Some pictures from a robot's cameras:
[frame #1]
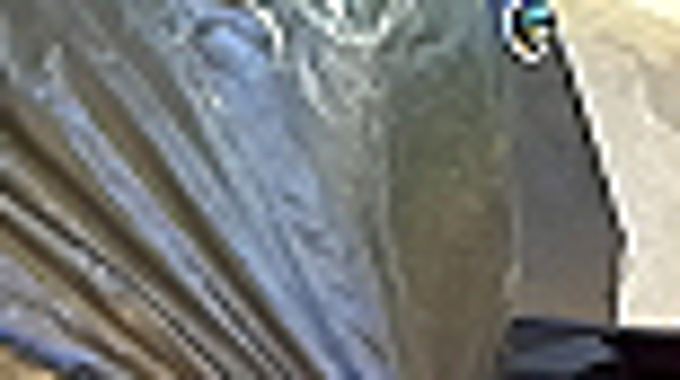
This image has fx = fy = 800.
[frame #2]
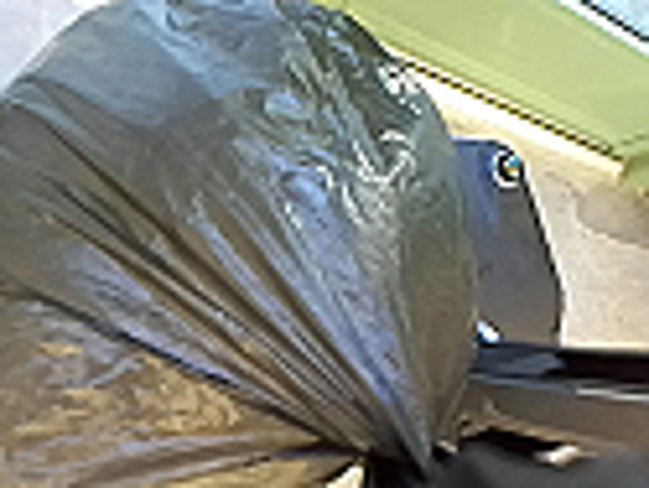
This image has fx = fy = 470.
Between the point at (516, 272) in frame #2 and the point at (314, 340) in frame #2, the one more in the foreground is the point at (314, 340) in frame #2.
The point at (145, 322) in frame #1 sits 12.5 cm from the camera.
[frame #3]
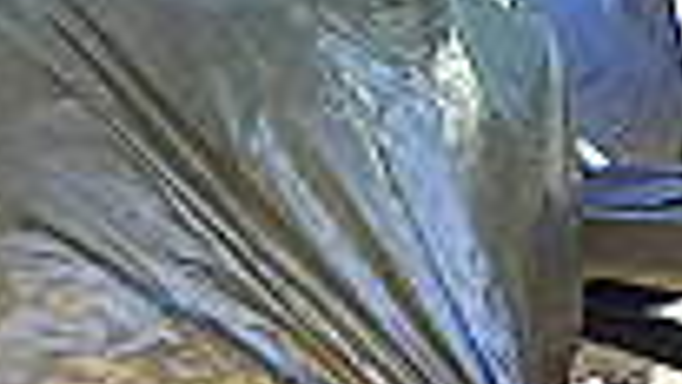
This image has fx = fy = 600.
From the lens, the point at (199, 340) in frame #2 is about 12.7 cm away.
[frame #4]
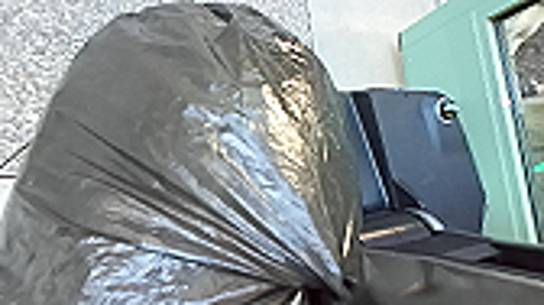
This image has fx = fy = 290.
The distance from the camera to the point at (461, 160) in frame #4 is 63.6 cm.
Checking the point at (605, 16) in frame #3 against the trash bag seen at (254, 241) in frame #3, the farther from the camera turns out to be the point at (605, 16) in frame #3.
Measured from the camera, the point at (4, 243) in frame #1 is 12.5 cm away.
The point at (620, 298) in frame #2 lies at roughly 125.6 cm from the camera.
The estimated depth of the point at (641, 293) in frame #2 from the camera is 130.3 cm.
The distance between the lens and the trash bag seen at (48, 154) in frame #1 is 12.7 cm.
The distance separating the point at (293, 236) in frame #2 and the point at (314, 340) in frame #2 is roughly 2.9 cm.
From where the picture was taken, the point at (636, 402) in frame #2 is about 21.2 cm away.
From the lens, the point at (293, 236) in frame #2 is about 13.3 cm away.
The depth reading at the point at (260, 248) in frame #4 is 12.4 cm.
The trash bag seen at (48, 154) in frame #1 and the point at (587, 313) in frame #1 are 56.2 cm apart.
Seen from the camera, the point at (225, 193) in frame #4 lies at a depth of 12.7 cm.
